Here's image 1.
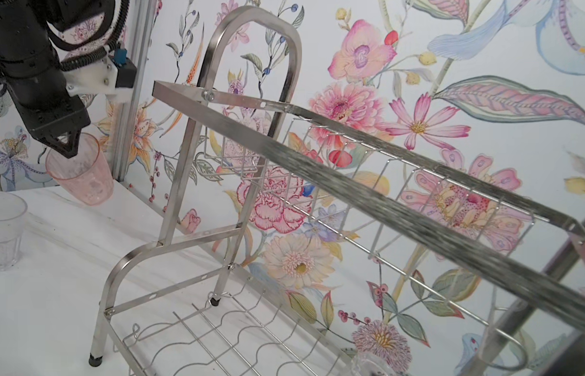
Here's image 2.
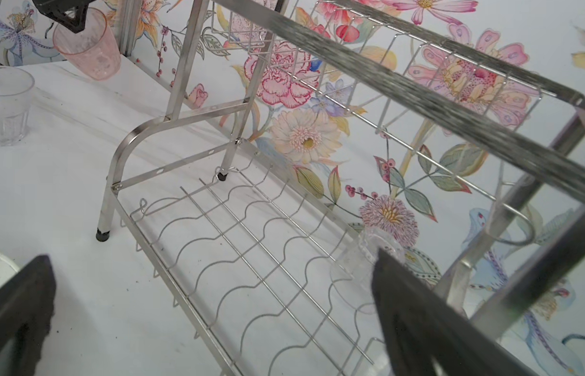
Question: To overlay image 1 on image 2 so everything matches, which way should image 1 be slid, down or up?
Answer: up

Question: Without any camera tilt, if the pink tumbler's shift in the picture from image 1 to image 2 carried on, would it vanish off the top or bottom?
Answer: top

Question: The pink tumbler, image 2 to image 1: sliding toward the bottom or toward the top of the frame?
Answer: toward the bottom

